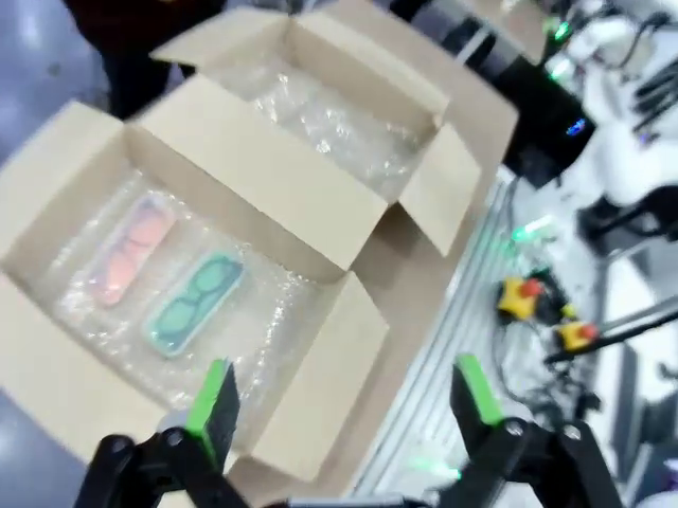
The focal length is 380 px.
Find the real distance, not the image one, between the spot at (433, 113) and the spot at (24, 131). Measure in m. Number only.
1.755

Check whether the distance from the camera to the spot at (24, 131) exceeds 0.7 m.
Yes

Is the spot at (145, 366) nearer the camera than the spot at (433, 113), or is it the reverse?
spot at (145, 366)

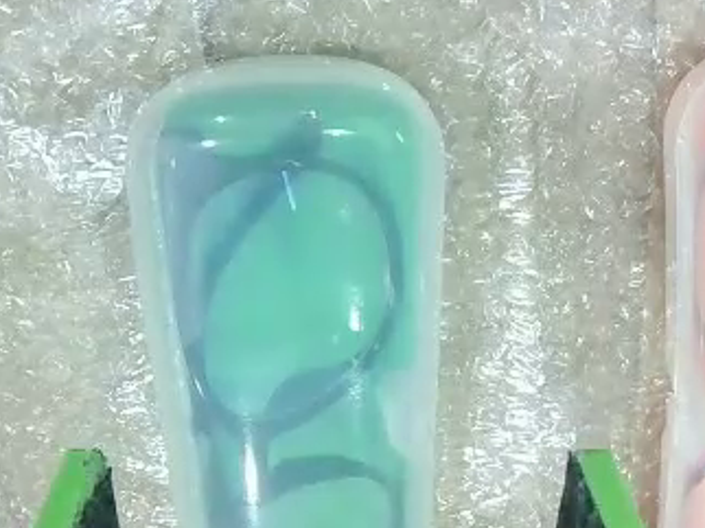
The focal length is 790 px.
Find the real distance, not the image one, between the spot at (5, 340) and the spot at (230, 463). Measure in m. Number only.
0.069

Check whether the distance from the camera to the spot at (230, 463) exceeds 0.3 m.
No

